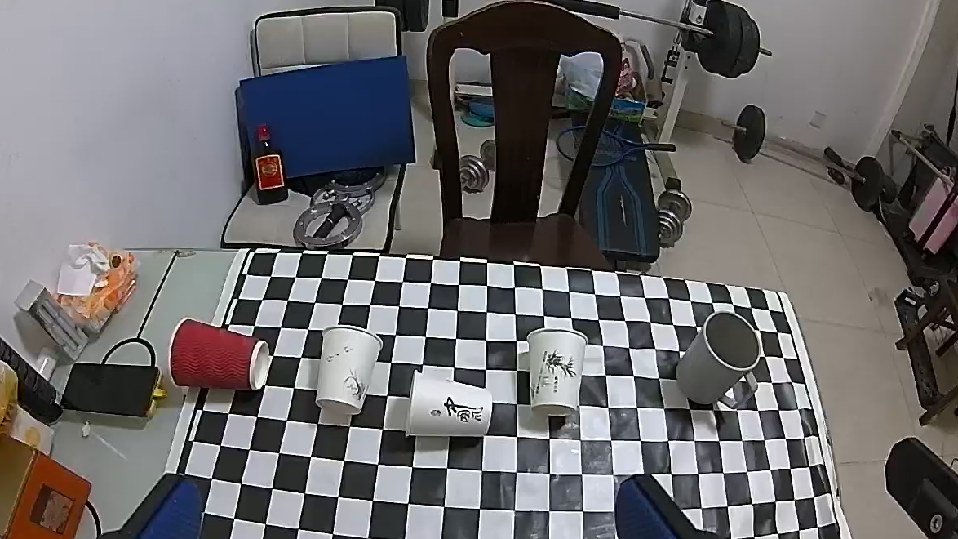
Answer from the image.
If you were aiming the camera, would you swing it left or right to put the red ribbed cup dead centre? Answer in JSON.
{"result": "left"}
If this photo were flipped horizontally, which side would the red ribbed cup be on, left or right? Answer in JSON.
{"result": "right"}
